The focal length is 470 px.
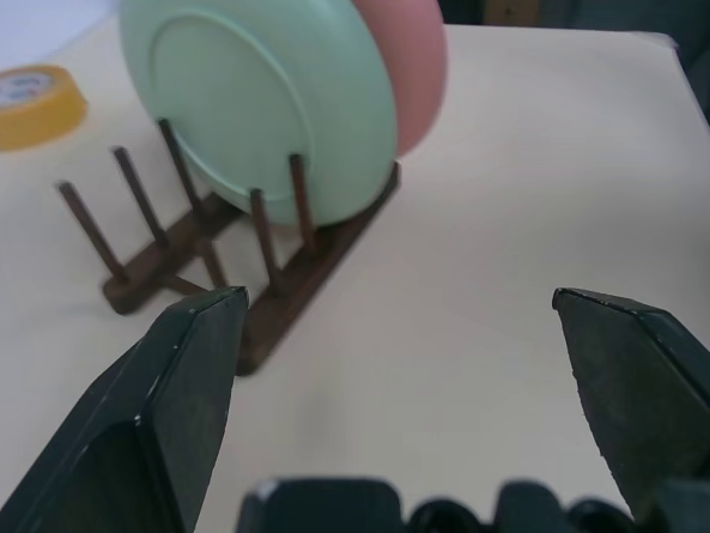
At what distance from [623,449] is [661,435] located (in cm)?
1.1

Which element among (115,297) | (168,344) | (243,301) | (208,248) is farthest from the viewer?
(115,297)

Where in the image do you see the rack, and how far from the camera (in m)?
[283, 284], 0.271 m

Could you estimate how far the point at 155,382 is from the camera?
0.06 metres

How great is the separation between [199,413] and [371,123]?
0.19 m

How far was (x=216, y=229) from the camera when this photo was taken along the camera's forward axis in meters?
0.33

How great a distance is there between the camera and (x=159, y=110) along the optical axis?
0.942 ft

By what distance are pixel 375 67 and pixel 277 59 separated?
0.05 metres

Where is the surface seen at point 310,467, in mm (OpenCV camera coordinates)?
(-21, 95, 222)

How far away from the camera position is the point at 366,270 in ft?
1.01

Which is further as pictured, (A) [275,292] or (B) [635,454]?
(A) [275,292]

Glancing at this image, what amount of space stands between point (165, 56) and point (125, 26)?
1.19 inches

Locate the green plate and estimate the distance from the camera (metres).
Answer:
(252,106), 0.247 metres

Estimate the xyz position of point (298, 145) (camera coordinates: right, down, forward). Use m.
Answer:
(-0.030, -0.064, 0.250)

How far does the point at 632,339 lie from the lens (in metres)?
0.07

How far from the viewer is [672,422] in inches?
2.64

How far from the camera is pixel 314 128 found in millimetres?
239

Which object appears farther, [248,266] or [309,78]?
[248,266]

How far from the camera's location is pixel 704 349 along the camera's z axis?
0.227 feet
